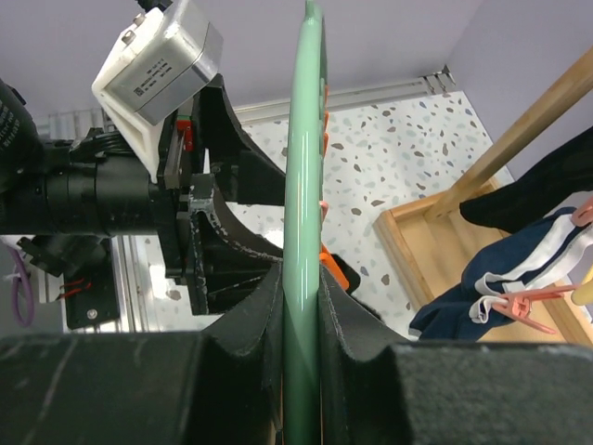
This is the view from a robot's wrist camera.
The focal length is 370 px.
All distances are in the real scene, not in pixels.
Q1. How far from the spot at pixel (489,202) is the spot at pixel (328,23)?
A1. As the crow flies, the spot at pixel (328,23) to the spot at pixel (489,202) is 42 cm.

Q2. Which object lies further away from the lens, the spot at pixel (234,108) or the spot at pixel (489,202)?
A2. Given the spot at pixel (234,108) and the spot at pixel (489,202), the farther one from the lens is the spot at pixel (234,108).

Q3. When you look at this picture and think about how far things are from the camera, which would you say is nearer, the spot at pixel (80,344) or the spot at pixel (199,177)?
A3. In the comparison between the spot at pixel (80,344) and the spot at pixel (199,177), the closer to the camera is the spot at pixel (80,344).

